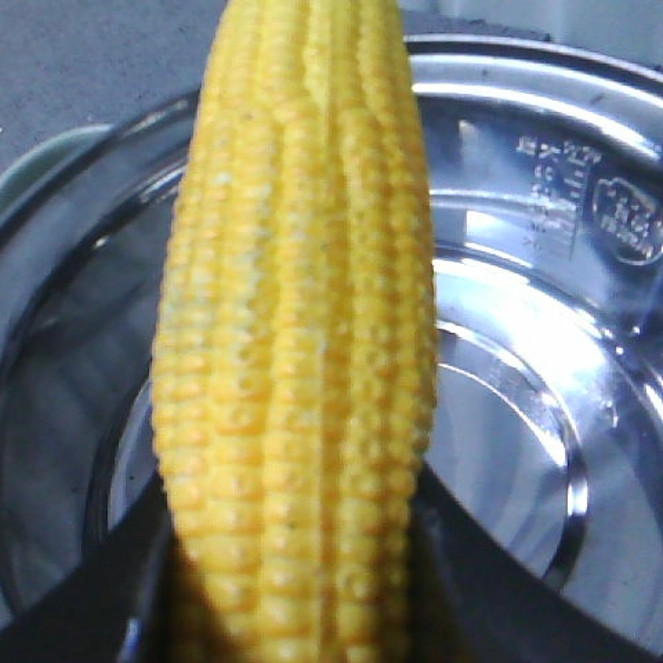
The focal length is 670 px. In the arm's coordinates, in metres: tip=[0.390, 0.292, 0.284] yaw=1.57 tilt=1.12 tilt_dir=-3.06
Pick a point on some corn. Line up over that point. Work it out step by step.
Corn: at (297, 344)
Where the gripper would land: (274, 500)
Offset right in the image ≈ 0.011 m
Offset up in the image ≈ -0.002 m
Image right, in the arm's axes = (cos(yaw), sin(yaw)) = (cos(1.57), sin(1.57)) = (0.001, 1.000)
Image up, in the arm's axes = (-sin(yaw), cos(yaw)) = (-1.000, 0.001)
Move = offset right · image right + offset up · image up = 0.011 · (0.001, 1.000) + (-0.002) · (-1.000, 0.001) = (0.002, 0.011) m
New position = tip + move = (0.390, 0.292) + (0.002, 0.011) = (0.392, 0.303) m
Distance to move = √(0.002² + 0.011²) = 0.011 m
Lined up already (within 0.02 m)? 0.011 < 0.02, so yes
